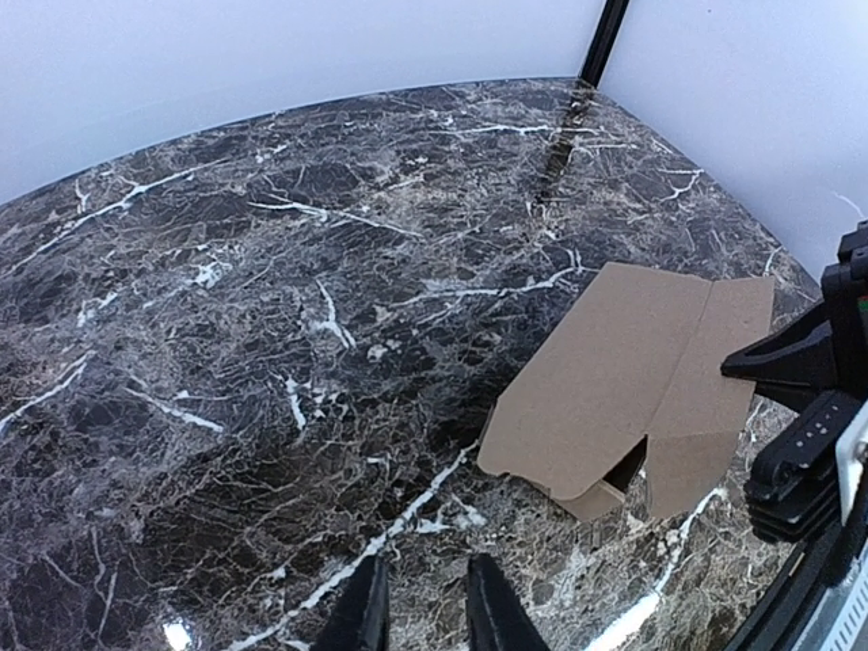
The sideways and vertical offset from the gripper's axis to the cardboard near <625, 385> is 10.7 centimeters right and 3.7 centimeters down.
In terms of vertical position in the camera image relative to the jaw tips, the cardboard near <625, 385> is further up.
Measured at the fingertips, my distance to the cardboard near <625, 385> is 17.9 centimeters.
